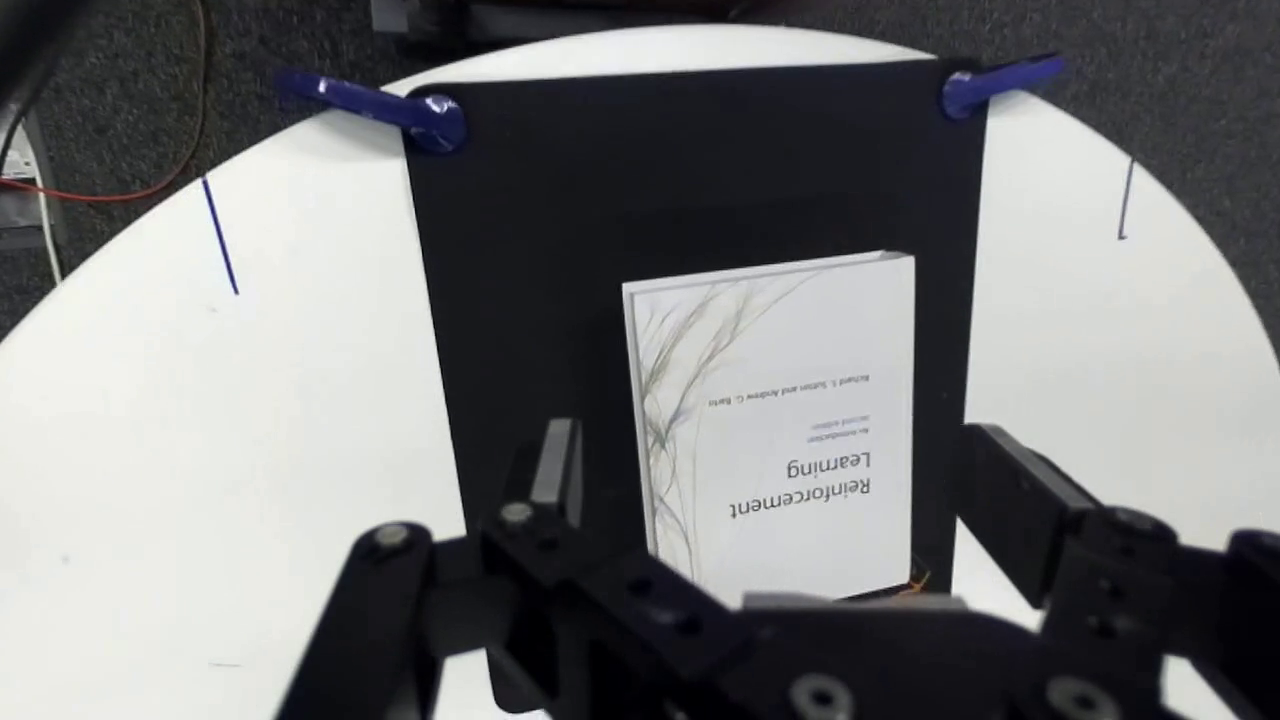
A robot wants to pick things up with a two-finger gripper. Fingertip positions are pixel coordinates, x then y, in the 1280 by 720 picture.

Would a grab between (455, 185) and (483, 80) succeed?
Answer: No

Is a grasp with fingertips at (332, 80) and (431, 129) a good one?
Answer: No

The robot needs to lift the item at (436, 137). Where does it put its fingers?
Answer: [[370, 140], [384, 69]]

